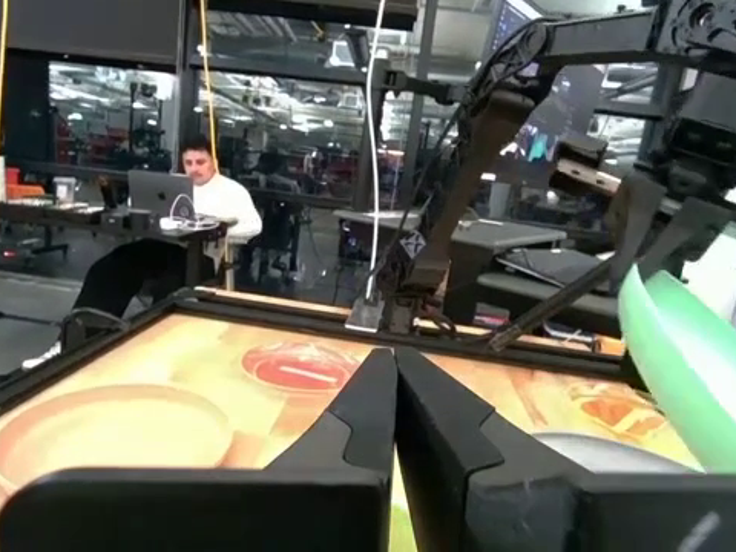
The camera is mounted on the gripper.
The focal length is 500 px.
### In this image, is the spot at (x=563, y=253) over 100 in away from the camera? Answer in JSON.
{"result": false}

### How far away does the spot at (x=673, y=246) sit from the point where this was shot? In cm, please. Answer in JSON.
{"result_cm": 35.8}

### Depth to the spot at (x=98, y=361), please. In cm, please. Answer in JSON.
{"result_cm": 59.4}

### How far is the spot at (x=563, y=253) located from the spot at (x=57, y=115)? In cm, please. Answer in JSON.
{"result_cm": 344.3}

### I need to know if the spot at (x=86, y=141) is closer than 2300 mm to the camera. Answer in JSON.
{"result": false}

